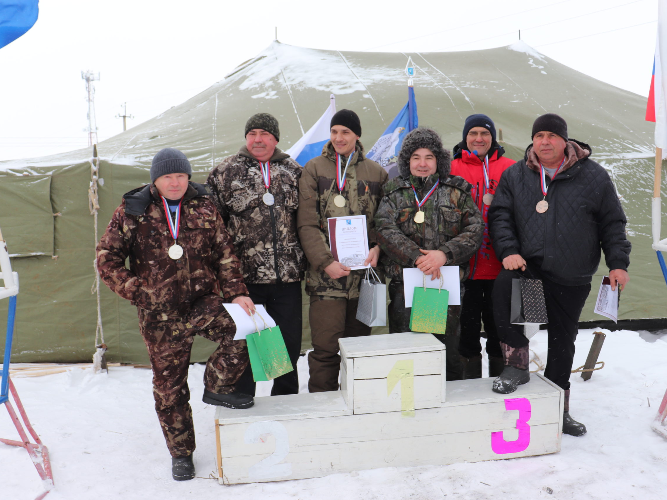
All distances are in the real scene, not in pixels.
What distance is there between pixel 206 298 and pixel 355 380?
2.47 ft

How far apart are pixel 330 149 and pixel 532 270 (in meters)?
1.19

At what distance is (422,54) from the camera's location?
6281 mm

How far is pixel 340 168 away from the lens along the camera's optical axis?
8.67ft

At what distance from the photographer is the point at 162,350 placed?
220cm

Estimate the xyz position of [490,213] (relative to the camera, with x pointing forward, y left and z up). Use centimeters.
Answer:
(262, -80, 19)

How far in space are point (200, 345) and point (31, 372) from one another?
3.81 ft

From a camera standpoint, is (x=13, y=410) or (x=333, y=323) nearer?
(x=13, y=410)

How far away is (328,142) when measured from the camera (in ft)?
8.76

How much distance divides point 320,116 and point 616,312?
311cm

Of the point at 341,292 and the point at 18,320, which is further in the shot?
the point at 18,320

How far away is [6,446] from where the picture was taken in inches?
98.4

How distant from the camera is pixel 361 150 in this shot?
8.94ft

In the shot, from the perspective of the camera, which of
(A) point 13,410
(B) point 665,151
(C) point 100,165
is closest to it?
(A) point 13,410

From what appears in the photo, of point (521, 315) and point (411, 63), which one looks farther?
point (411, 63)

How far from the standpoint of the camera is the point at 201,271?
7.50ft

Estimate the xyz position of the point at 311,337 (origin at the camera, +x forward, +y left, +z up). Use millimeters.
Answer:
(3018, 132, -521)

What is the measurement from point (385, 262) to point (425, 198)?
39cm

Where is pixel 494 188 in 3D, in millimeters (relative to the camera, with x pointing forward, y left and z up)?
(2800, -878, 335)

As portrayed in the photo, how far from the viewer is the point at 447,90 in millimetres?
5126

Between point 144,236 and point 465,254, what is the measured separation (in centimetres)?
150

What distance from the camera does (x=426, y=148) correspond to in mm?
2549

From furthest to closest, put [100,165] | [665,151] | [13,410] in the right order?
[100,165], [665,151], [13,410]
